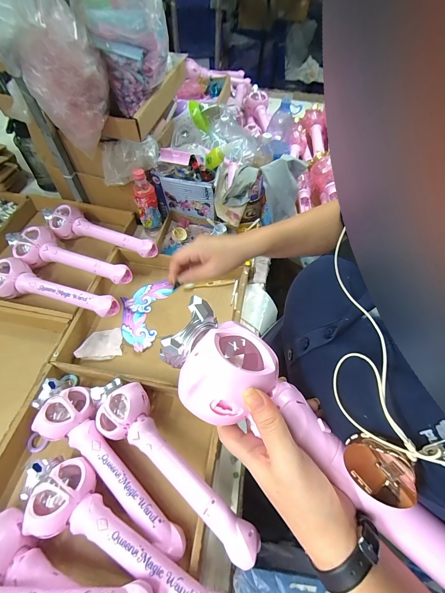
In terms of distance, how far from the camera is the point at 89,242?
786 millimetres

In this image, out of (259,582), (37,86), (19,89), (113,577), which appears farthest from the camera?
(19,89)

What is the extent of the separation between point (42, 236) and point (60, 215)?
0.274ft

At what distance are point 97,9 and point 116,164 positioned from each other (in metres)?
0.278

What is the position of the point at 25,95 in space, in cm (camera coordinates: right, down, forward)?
(-43.5, -44.3, 57.9)

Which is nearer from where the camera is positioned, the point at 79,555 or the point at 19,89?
the point at 79,555

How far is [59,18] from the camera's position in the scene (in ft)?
1.517

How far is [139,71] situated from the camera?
1.974ft

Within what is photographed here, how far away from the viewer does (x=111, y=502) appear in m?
0.429

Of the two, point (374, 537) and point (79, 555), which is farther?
point (79, 555)

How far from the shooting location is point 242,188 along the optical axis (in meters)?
0.741

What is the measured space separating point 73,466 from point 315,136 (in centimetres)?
132.7

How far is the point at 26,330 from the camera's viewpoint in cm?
63.6

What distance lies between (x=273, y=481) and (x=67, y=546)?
468mm

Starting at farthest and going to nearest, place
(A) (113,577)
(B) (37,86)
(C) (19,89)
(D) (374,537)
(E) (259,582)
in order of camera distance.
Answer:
(C) (19,89) > (B) (37,86) > (A) (113,577) > (E) (259,582) > (D) (374,537)

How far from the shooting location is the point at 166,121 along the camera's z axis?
787 millimetres

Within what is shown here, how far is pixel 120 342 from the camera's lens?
62.8 centimetres

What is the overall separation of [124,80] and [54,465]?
80.6cm

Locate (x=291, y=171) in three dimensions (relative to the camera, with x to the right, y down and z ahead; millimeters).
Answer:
(195, -351, 739)

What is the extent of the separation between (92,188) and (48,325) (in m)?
0.420

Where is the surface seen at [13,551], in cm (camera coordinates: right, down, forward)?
(-29.9, 36.5, 37.6)

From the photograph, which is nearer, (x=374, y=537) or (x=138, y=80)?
(x=374, y=537)

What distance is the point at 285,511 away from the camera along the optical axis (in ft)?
0.602
